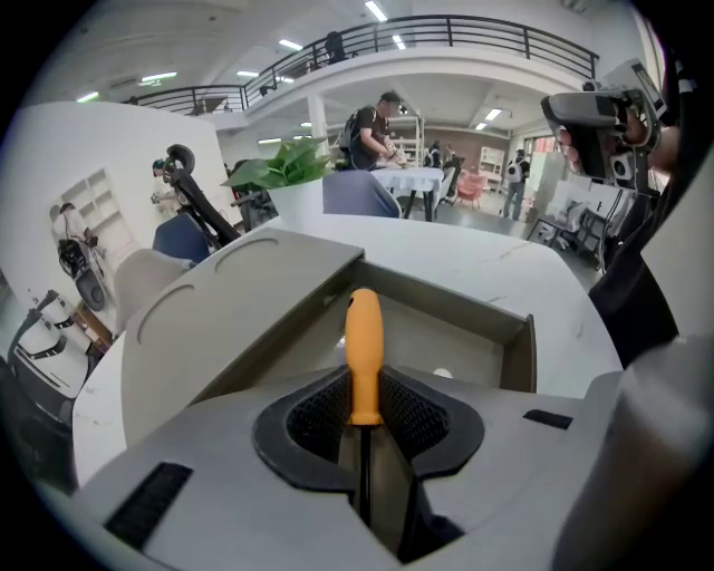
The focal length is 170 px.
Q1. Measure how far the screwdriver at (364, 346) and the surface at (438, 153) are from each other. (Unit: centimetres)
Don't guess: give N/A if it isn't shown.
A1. 534.0

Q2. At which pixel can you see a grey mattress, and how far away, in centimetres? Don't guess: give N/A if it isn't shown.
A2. N/A

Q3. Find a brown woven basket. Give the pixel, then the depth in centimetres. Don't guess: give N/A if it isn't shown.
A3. N/A

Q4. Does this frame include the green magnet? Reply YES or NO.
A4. NO

